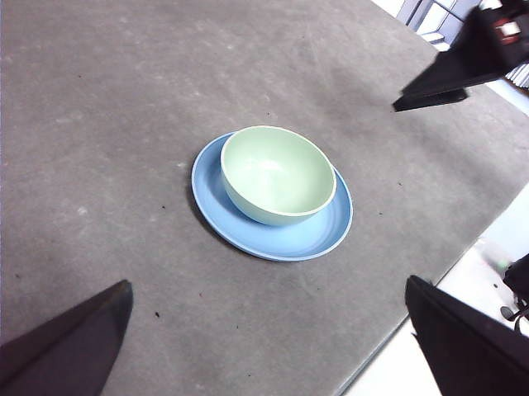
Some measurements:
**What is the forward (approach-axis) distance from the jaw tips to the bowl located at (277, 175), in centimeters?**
36.2 cm

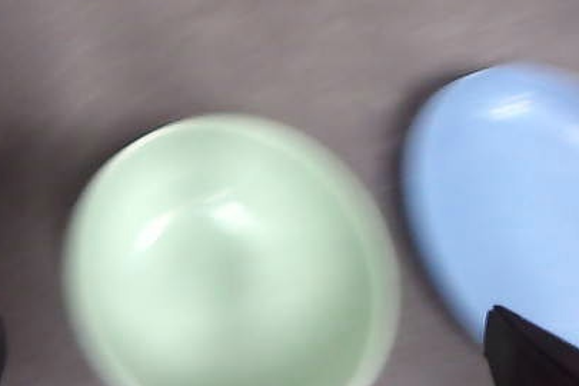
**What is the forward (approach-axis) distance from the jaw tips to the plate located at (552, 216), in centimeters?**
26.0 cm

